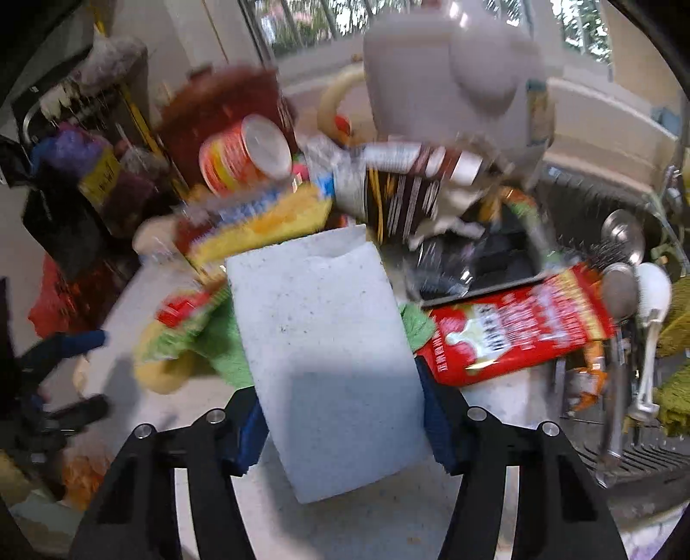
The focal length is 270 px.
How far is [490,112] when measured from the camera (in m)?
0.149

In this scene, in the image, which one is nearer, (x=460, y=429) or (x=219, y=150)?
(x=460, y=429)

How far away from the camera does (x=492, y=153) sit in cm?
13.2

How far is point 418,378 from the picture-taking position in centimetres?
9.8

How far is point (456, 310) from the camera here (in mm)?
156

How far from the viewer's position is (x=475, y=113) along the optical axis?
155 millimetres

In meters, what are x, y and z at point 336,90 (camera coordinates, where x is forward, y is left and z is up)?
(0.254, 0.013, 0.259)

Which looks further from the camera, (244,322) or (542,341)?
(542,341)

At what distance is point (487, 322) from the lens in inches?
5.65

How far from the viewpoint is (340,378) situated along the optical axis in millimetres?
91

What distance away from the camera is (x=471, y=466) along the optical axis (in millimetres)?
55

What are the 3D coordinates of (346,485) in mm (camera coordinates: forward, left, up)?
(81, 0, -69)

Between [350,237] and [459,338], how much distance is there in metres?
0.089

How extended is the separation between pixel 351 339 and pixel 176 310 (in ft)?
0.525

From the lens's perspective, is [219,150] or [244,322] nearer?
[244,322]

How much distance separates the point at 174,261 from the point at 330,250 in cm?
32.1

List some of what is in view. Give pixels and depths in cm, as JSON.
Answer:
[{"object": "red wrapper", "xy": [517, 331], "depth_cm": 13.2}, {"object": "white speckled paper bag", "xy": [323, 344], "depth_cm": 9.2}]

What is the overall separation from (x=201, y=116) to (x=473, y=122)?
318 mm
